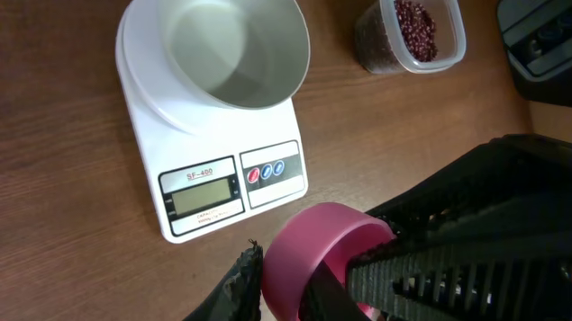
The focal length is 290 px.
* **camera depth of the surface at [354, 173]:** 38.1 centimetres
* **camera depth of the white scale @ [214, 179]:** 26.3 centimetres
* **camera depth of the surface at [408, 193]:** 11.8 centimetres
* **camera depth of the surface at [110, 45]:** 24.6 centimetres
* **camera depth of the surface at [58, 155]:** 22.1 centimetres
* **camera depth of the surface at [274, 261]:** 9.0 centimetres
